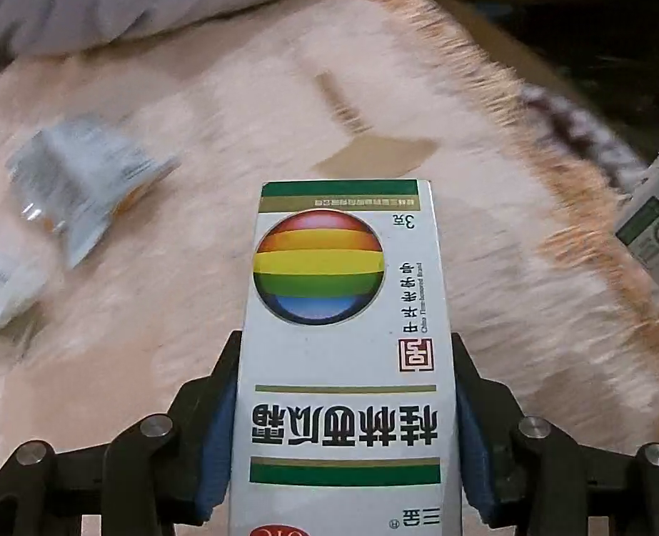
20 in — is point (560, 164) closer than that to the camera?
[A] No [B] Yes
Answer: [B]
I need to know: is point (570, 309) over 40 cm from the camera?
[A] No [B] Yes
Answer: [A]
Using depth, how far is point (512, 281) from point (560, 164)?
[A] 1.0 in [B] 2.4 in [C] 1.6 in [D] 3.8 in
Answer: [D]
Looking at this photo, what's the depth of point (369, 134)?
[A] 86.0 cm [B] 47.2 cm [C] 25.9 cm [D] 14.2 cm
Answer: [C]
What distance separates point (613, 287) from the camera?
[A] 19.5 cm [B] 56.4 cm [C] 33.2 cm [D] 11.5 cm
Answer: [A]
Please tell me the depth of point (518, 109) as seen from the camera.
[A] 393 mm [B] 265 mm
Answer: [B]
